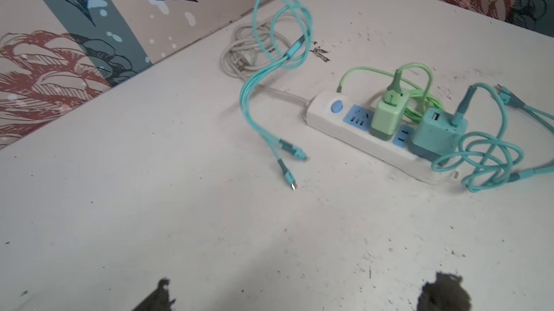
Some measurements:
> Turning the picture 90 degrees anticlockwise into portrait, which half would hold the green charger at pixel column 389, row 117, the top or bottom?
top
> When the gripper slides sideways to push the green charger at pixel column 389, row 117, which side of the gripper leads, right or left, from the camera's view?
right
